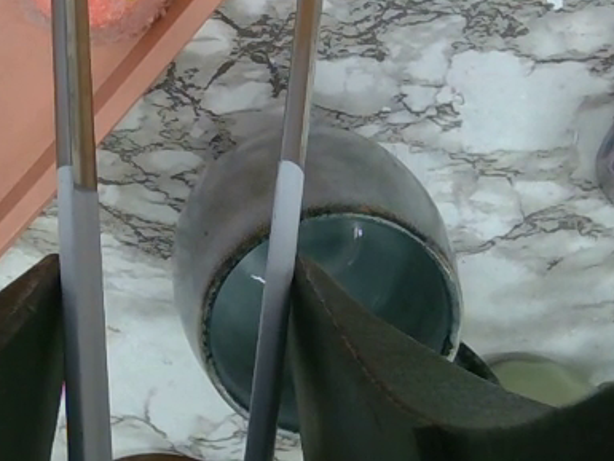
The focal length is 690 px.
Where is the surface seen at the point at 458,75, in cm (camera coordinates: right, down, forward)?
(5.8, -6.1, 27.6)

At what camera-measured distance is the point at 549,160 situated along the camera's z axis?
0.971 feet

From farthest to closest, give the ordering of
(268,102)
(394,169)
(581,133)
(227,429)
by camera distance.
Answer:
(227,429) → (581,133) → (268,102) → (394,169)

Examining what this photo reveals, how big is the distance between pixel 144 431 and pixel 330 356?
0.805 ft

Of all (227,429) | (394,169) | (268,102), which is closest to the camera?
(394,169)

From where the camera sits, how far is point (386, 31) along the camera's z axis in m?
0.265

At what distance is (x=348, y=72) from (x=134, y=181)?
0.311 ft

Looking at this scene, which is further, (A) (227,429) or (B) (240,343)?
(A) (227,429)

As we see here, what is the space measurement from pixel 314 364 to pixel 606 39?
0.222m

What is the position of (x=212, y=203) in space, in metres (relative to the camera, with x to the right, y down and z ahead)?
(-0.030, -0.009, 0.217)

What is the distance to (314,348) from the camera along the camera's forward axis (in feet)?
0.373

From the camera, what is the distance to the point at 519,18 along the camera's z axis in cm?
27.1

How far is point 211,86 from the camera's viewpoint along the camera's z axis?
0.263 m

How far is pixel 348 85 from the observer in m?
0.271

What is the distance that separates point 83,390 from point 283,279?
4.2 cm

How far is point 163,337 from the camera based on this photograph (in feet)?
0.994

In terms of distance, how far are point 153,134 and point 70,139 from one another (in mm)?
135

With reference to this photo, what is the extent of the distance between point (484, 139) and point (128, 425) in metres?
0.202

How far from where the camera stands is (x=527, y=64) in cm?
27.8

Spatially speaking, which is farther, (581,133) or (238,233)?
(581,133)

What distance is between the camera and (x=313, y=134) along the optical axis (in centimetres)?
23.7

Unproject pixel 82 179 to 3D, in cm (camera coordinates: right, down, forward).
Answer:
(-4.6, -1.0, 13.5)

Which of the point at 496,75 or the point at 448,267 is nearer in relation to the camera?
the point at 448,267
